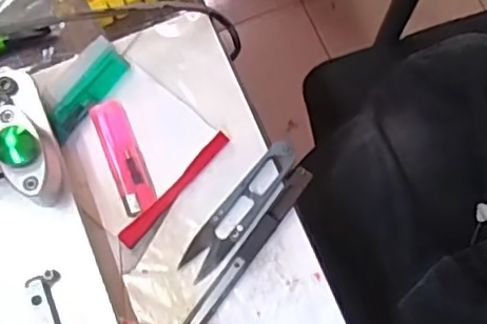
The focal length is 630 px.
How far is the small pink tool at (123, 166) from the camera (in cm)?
40.2
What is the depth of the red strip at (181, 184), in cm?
39.7
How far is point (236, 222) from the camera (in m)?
0.39
